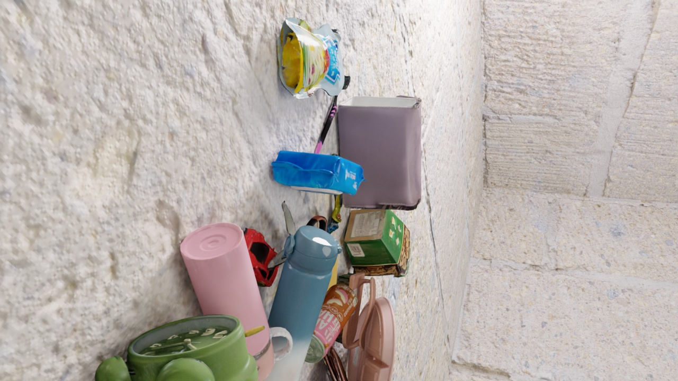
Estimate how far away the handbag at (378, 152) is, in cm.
88.1
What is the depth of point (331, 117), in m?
0.805
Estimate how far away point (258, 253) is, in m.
0.613
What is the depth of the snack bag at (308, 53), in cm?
72.3
